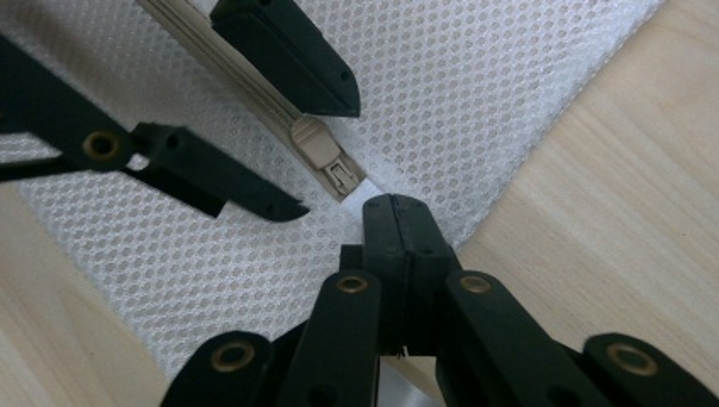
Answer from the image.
### Quick one: depth of point column 445, row 214? Report lengths in cm.
It's about 11.6 centimeters away.

### From this vantage point, how far off is point column 217, row 183? Report lengths in cm.
I'd say 8.8 centimeters.

### Using depth, how far is point column 643, row 197 from point column 570, row 78? Report lengths in cm.
4.4 centimeters

